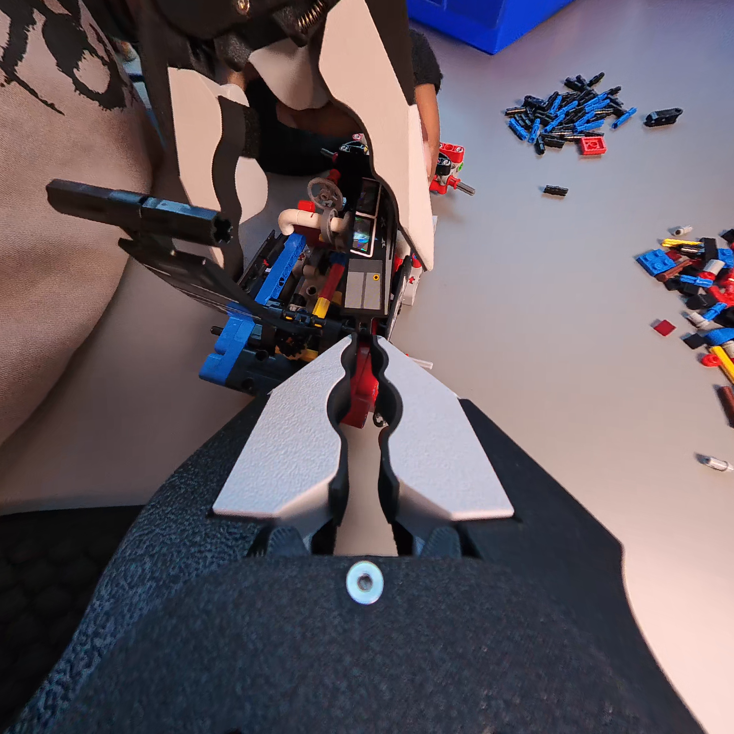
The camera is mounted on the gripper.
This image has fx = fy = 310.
Depth check: is the grey table at [536, 377] in front of the blue bin at [488, 20] from the camera's point of view?
A: No
B: Yes
B

Give the depth of the surface at [703, 579] relative to the camera.
A: 48.3 centimetres
B: 21.9 centimetres
C: 32.5 centimetres
D: 14.7 centimetres
D

Which lies at the greater depth: the surface at [310, 42] or the small red subassembly at [450, 166]?
A: the surface at [310, 42]
B: the small red subassembly at [450, 166]
B

What distance is the surface at [590, 509] from the camera at?
A: 16.2 centimetres
B: 9.8 centimetres
A

Give me the depth of the surface at [34, 47].
A: 18.3 centimetres
B: 12.3 centimetres
A

Depth of the surface at [693, 553] from the viewer?
A: 15.1 centimetres
B: 23.3 centimetres
A

